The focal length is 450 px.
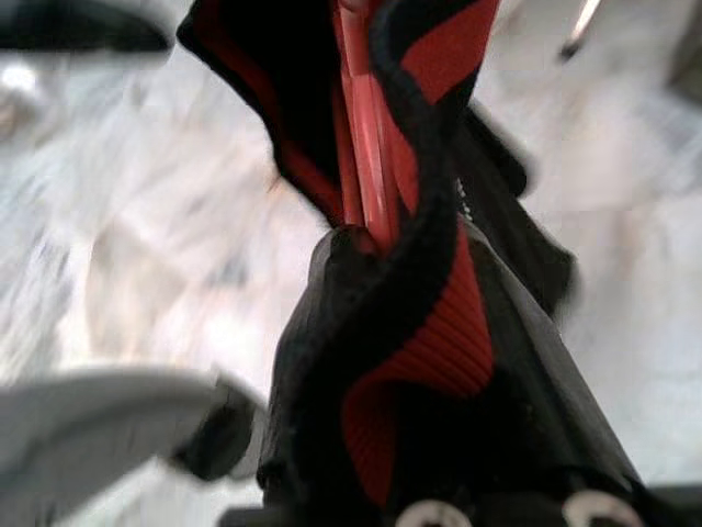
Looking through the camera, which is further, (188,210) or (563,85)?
(188,210)

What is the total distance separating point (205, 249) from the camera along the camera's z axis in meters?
1.020

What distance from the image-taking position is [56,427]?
0.274 m

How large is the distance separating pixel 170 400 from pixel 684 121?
0.938m

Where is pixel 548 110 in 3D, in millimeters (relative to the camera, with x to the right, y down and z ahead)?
(386, -297, 870)

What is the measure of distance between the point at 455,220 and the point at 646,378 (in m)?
0.743

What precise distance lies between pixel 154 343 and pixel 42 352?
34.4 centimetres

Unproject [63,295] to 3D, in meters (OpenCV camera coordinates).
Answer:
(-0.742, 0.088, 1.128)

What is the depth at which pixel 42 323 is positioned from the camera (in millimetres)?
1120

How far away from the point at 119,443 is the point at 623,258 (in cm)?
76.3

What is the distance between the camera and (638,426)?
642mm

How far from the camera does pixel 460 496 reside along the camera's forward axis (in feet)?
0.229

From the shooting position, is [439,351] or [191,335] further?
[191,335]

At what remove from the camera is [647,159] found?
794 millimetres

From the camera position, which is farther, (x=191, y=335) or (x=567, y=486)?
(x=191, y=335)

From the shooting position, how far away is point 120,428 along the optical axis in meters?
0.315

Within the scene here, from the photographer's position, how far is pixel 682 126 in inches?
31.29

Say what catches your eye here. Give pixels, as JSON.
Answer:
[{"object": "red hanger", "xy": [366, 210]}]
